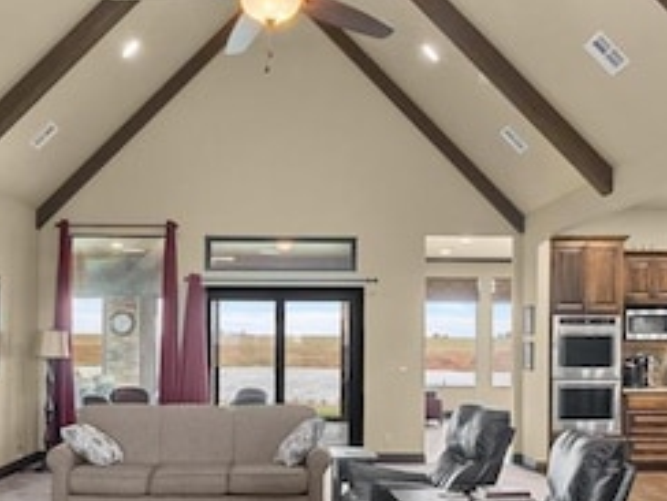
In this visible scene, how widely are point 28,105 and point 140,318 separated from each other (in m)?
3.40

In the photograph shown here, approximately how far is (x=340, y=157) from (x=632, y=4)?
473 centimetres

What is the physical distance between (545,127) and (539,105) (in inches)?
8.1

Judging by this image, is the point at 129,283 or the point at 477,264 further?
the point at 477,264

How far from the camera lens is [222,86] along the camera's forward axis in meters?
9.47

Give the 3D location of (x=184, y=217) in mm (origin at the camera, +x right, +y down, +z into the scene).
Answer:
(-1645, -347, 9444)

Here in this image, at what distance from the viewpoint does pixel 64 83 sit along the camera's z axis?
7.23 m

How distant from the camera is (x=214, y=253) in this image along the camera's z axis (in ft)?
31.3

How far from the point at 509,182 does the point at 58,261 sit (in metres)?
4.93

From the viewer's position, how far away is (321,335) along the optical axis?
9631mm

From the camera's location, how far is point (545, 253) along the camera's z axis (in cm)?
908

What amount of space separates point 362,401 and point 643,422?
2.97 m

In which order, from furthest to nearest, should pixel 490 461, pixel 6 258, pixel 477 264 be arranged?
1. pixel 477 264
2. pixel 6 258
3. pixel 490 461

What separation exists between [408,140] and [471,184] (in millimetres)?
853

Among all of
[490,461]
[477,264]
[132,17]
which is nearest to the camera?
[490,461]

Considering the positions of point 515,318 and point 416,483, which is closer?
point 416,483

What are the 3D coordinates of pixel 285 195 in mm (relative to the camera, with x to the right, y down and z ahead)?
(-536, -588, 9542)

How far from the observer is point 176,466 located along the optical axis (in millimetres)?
6130

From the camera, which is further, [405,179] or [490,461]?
[405,179]

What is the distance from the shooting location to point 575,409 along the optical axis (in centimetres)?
896

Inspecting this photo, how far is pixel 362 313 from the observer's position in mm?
9537

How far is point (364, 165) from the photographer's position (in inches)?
378

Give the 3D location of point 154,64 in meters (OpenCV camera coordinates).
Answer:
(-1.71, -1.76, 8.23)
